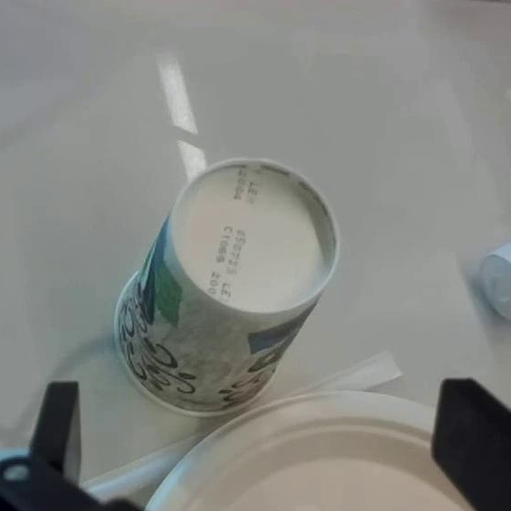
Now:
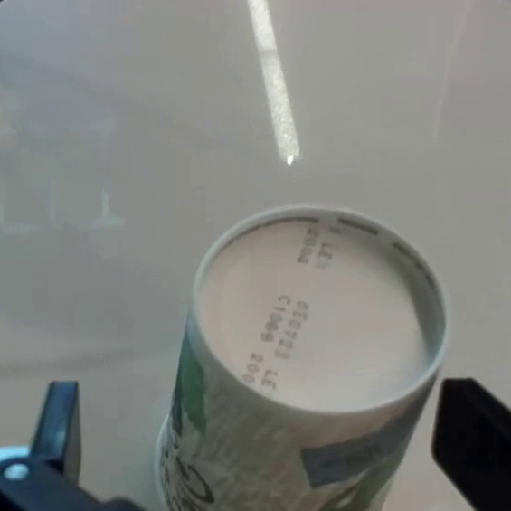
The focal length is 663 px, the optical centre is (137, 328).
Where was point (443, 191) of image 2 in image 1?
[312, 82]
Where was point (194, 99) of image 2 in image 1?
out of view
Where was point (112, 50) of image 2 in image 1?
out of view
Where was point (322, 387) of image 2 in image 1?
[261, 293]
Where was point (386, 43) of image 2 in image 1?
out of view
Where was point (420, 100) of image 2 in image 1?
out of view
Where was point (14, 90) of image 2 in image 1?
out of view
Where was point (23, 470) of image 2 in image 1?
on the gripper
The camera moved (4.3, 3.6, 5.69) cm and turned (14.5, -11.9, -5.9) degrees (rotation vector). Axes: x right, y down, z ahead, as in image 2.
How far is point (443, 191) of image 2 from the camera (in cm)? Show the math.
In image 1: (312, 82)
Lens distortion: small
Corrected for the turn = (312, 82) rotated by (-14.5, 11.9, 5.9) degrees = (472, 275)
Shift in y = 275 - 191 = 84 px
Pixels from centre = 275 - 328 = -53 px
Depth = (focal length * move down - pixels from centre * move ahead) / shift = (663 * 3.6 - (-53) * 5.69) / 84 = (2386.8 - (-301.57)) / 84 = 2688.37 / 84 = 32.0 cm
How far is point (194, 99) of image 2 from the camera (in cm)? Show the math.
In image 1: out of view, so can't triangulate
Estimated depth ~ 36.6 cm
